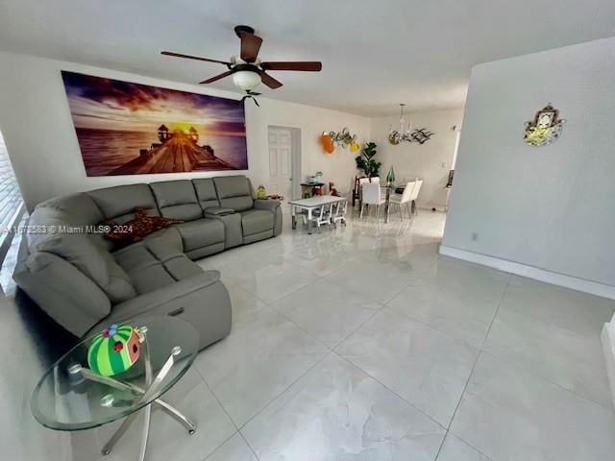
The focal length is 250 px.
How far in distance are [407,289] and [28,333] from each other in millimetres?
2834

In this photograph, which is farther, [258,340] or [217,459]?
[258,340]

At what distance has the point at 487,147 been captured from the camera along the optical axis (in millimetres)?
3033

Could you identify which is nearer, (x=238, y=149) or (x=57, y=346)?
(x=57, y=346)

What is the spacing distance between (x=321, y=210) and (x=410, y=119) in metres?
4.13

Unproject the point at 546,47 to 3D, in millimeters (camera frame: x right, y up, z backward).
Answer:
(2356, 1806, -2432)

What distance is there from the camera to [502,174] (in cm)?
299

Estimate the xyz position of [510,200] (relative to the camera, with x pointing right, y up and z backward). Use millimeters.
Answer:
(2453, 365, -2975)

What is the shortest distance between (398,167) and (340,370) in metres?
6.50

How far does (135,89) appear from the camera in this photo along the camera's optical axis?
3357mm

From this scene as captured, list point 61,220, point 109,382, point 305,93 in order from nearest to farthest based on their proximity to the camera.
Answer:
point 109,382 < point 61,220 < point 305,93

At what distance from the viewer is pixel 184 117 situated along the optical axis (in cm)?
386

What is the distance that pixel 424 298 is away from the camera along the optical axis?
2.49 metres

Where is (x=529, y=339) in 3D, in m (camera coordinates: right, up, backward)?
(1.77, -0.87, -1.96)

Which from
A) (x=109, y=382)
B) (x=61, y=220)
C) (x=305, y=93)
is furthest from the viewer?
(x=305, y=93)

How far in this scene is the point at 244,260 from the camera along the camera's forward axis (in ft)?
10.9

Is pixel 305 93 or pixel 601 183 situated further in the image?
pixel 305 93

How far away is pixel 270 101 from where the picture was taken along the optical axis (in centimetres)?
489

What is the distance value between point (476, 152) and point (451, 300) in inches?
76.1

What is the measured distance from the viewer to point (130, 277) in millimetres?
2061

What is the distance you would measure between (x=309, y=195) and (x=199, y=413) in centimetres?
475

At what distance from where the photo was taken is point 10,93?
8.59 feet

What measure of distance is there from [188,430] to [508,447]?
1636 millimetres
